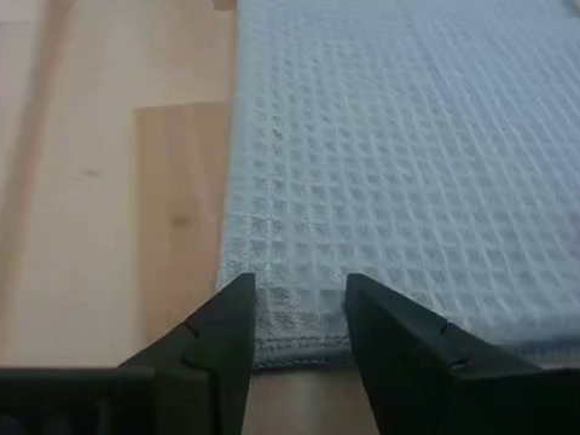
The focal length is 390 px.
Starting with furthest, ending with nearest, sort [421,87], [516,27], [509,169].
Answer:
[516,27], [421,87], [509,169]

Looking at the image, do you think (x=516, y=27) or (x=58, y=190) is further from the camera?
(x=516, y=27)

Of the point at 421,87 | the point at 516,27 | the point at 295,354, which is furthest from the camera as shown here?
the point at 516,27

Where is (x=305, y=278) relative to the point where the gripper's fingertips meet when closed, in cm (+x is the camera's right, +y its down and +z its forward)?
(0.1, -0.1, 1.0)

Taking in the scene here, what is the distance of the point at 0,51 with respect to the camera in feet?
0.565

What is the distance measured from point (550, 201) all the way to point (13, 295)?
7.27 inches

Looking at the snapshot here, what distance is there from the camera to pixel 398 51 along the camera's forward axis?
20.2 cm

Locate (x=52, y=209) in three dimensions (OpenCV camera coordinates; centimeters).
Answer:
(-7.9, -0.3, 12.5)

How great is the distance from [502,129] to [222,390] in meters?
0.165

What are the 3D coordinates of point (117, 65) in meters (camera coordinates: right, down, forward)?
(-0.079, -0.069, 0.174)

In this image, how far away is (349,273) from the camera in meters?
0.114

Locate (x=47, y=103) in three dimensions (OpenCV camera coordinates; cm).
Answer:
(-10.0, -4.7, 15.5)

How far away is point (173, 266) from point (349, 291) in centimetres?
5.3

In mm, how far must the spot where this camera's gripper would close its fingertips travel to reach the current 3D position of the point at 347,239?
29

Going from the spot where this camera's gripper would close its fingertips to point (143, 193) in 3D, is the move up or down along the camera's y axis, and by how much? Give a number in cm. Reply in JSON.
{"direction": "up", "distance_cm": 2.7}

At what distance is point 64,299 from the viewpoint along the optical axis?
0.108 m

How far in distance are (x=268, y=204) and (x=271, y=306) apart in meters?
0.038

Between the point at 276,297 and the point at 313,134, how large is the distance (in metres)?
0.073

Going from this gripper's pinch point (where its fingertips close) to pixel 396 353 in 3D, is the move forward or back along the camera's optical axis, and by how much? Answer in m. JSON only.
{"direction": "back", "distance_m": 0.034}

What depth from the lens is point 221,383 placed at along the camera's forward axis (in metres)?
0.061

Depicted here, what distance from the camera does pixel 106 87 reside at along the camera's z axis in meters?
0.164

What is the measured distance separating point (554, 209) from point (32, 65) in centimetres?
22.4

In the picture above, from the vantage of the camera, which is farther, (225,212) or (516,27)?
(516,27)

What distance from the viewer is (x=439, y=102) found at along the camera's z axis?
0.181 metres

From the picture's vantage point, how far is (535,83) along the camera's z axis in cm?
19.7

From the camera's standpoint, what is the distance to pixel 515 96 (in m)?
0.190

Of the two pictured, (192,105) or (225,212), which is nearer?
(225,212)
